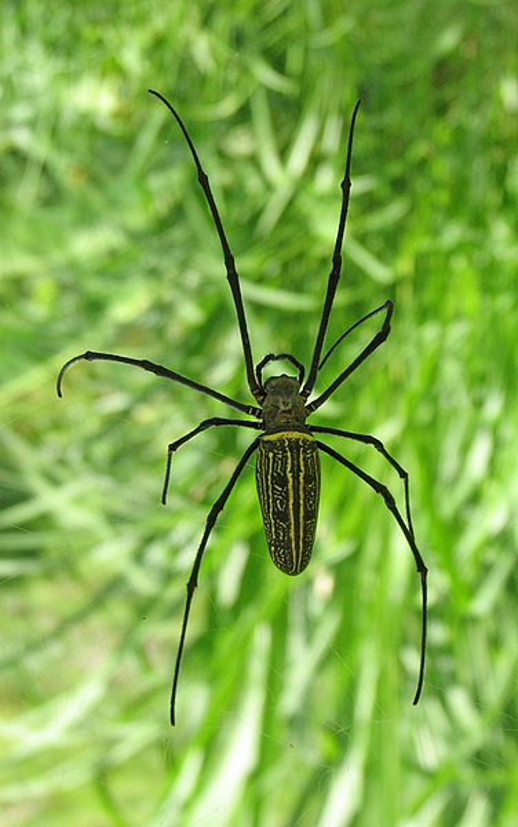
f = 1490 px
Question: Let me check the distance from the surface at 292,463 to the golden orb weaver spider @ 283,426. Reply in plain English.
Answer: Best guess: 9 mm.

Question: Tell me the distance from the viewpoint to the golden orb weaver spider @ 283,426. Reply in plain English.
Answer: It's roughly 340 mm from the lens.

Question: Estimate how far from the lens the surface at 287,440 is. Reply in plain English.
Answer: About 340 mm from the camera.

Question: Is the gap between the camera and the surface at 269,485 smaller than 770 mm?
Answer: Yes.

